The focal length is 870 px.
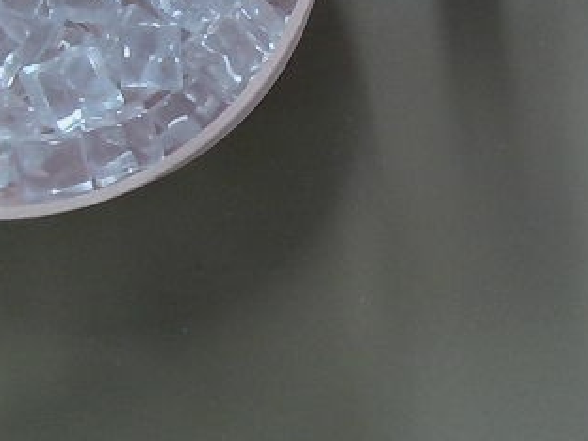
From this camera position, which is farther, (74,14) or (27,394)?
(27,394)

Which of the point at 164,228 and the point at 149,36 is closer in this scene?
the point at 149,36

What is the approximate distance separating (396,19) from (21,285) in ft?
0.619

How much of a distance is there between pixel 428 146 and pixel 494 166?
0.028 metres

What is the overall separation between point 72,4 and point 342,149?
0.378 feet

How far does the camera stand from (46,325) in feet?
1.227

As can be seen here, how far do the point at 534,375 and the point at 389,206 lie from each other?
0.292ft

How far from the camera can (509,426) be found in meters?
0.342

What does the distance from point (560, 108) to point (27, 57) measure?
20.4 cm

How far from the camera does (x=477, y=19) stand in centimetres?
34.8

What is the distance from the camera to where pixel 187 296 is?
0.365m

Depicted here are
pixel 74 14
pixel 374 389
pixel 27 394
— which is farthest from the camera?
pixel 27 394

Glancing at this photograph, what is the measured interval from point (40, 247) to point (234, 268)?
8.1 cm

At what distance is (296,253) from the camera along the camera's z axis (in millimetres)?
358

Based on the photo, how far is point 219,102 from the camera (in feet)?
0.945

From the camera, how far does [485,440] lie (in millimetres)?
343

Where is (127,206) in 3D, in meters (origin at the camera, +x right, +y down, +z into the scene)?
(-0.068, -0.006, 0.370)

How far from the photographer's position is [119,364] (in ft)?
1.209

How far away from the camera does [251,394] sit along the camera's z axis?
0.359m

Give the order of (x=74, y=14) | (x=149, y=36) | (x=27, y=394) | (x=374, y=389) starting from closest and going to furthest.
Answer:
(x=149, y=36)
(x=74, y=14)
(x=374, y=389)
(x=27, y=394)

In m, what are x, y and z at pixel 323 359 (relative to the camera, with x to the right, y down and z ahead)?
(0.012, 0.056, 0.355)

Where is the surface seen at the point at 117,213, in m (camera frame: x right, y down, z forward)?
(-0.072, -0.003, 0.370)

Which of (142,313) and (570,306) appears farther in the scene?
(142,313)
